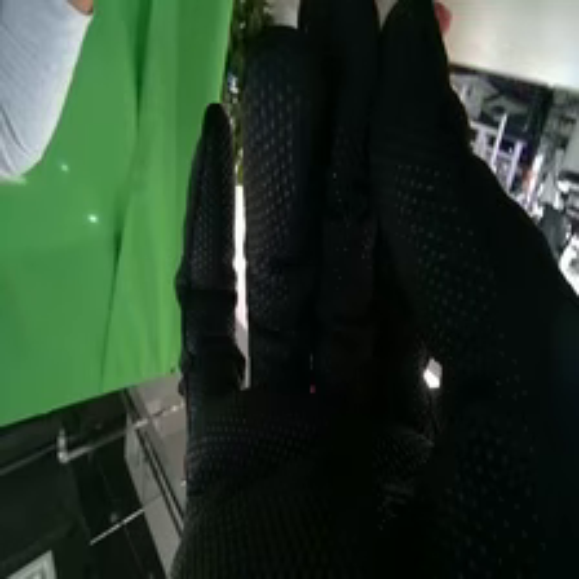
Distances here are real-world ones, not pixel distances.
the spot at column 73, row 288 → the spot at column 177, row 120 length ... 20.8 inches
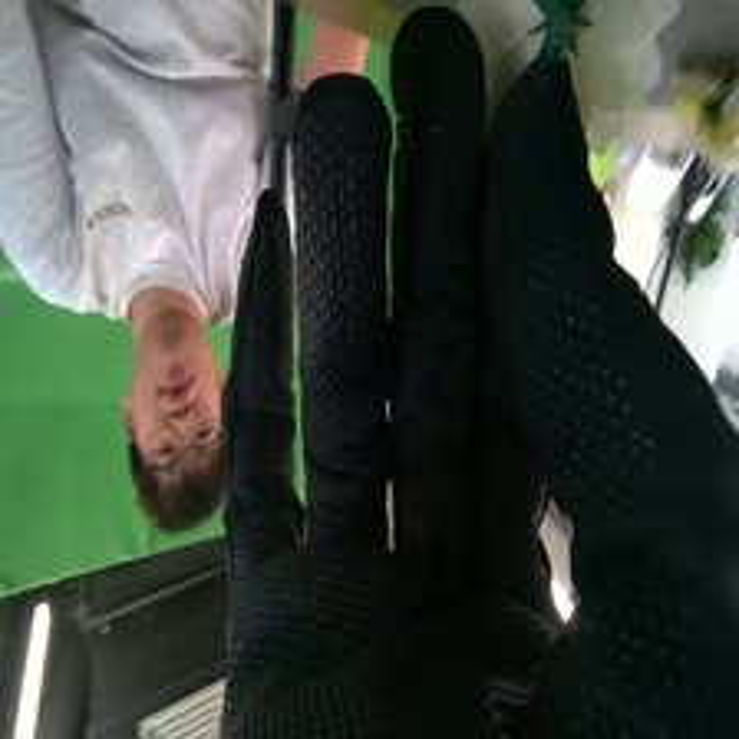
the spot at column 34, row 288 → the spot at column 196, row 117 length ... 12.2 inches
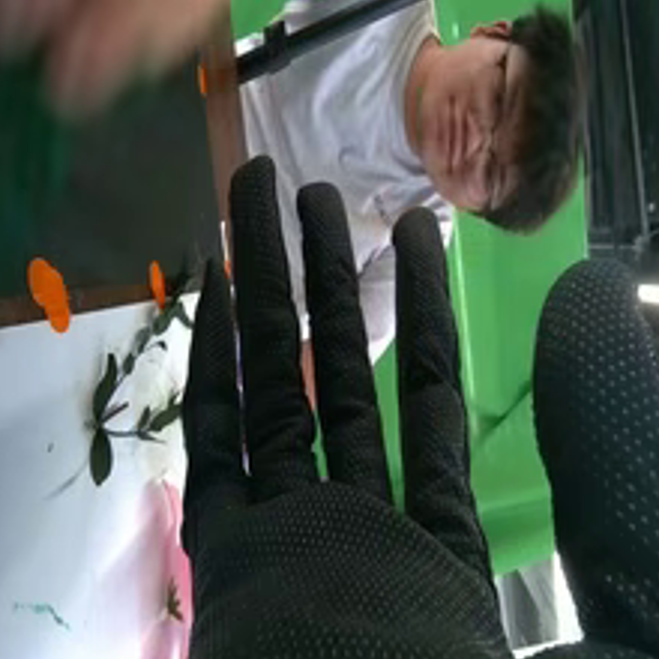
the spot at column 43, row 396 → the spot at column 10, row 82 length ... 3.1 inches
